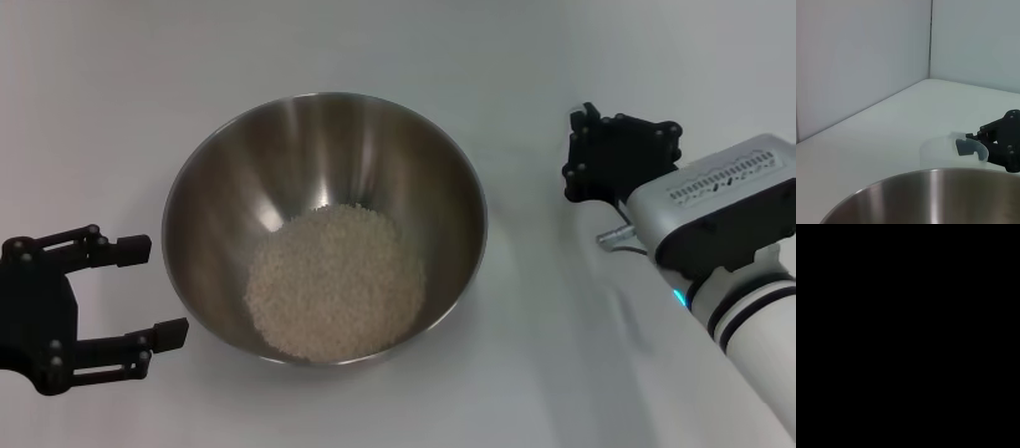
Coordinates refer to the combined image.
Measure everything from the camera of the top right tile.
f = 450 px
(1) quick check: the surface at (x=925, y=21) or the surface at (x=845, y=60) closer to cam?
Solution: The surface at (x=845, y=60).
(2) What is the distance between the camera and the surface at (x=1010, y=153)?
Solution: 18.0 inches.
(3) Which is farther out, the surface at (x=935, y=51) or the surface at (x=911, y=174)?
Solution: The surface at (x=935, y=51).
